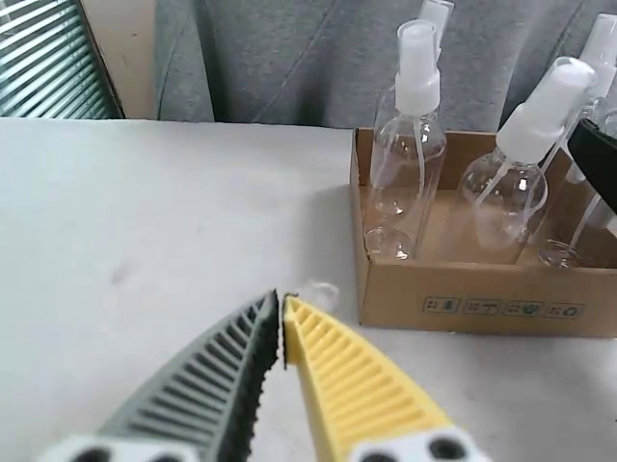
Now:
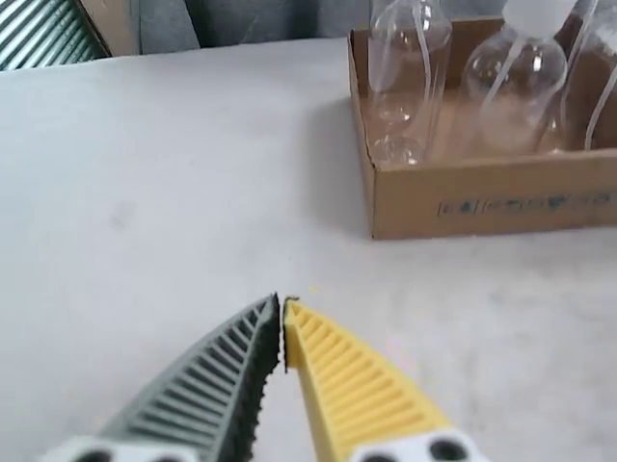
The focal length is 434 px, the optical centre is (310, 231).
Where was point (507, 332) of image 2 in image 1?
[480, 433]
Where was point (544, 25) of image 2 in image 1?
[528, 154]
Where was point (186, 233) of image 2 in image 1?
[178, 295]
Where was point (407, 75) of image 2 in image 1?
[404, 178]
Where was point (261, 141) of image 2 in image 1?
[262, 215]
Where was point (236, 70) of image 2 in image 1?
[246, 146]
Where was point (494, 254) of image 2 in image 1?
[472, 353]
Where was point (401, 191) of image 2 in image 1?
[390, 282]
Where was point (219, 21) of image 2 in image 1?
[236, 101]
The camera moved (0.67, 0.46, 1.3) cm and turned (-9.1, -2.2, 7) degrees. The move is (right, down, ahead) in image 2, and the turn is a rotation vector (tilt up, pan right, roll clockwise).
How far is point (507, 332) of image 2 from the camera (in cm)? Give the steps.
In image 1: (480, 433)
Lens distortion: small
Corrected for the turn = (480, 433) rotated by (9.1, 2.2, -7) degrees = (508, 335)
Shift in y = 335 - 332 = 3 px, too small to triangulate
Depth by eye ≈ 20.1 cm
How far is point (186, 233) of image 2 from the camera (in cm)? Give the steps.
In image 1: (178, 295)
Lens distortion: small
Corrected for the turn = (178, 295) rotated by (9.1, 2.2, -7) degrees = (202, 240)
Shift in x = 202 - 186 = 16 px
Pixels from centre = 202 - 310 = -108 px
Depth = (focal length * move right - pixels from centre * move ahead) / shift = (434 * 0.67 - (-108) * 1.3) / 16 = (290.78 - (-140.4)) / 16 = 431.18 / 16 = 26.9 cm
